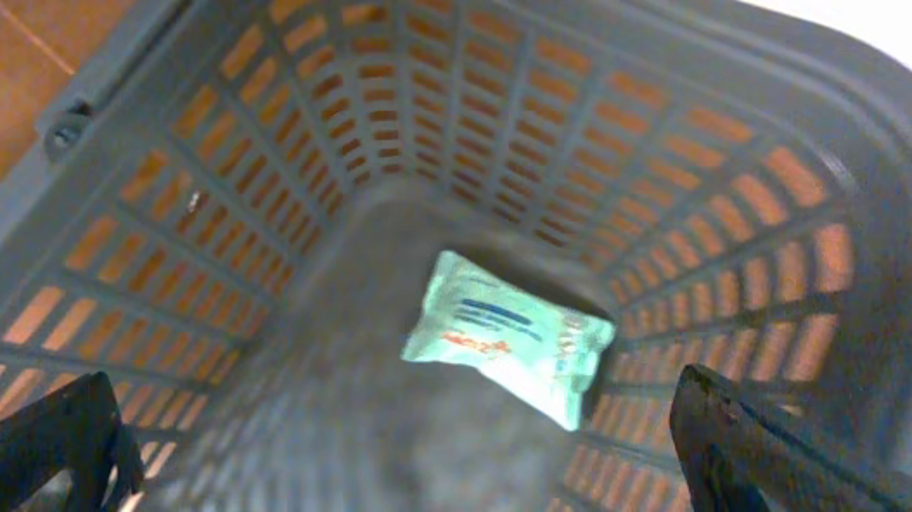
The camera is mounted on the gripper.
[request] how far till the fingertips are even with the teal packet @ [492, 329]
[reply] About 24.6cm, forward only.
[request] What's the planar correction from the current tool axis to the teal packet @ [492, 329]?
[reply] Shift 6.5cm to the right and 18.3cm down.
